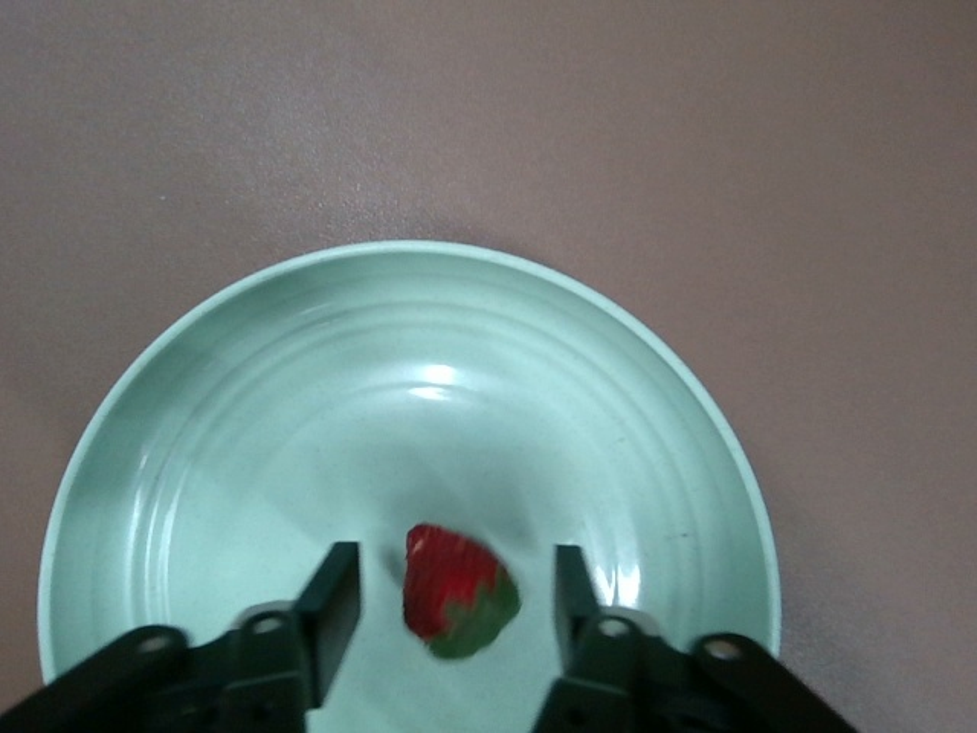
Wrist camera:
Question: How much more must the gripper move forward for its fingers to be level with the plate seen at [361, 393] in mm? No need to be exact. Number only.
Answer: 16

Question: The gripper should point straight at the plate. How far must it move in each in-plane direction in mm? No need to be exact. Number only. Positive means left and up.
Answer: [+29, +55]

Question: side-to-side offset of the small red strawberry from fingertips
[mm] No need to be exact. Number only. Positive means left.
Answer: -2

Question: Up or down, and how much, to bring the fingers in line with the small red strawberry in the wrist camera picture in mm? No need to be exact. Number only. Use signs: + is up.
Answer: +7

